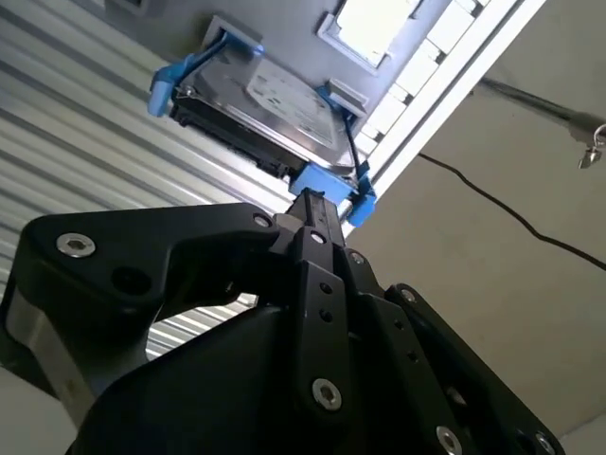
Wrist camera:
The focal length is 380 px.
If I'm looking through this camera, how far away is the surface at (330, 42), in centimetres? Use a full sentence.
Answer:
The range from the camera to the surface at (330, 42) is 28.2 centimetres.
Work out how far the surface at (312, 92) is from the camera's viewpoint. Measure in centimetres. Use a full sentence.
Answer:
Seen from the camera, the surface at (312, 92) lies at a depth of 28.6 centimetres.
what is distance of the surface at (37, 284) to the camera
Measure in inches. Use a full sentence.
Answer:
The estimated depth of the surface at (37, 284) from the camera is 2.7 inches.
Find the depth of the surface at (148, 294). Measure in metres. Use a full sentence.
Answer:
Measured from the camera, the surface at (148, 294) is 0.071 metres away.
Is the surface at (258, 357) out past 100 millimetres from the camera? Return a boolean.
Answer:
false
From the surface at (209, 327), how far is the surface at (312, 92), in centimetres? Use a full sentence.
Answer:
The straight-line distance between the surface at (209, 327) and the surface at (312, 92) is 31.5 centimetres.
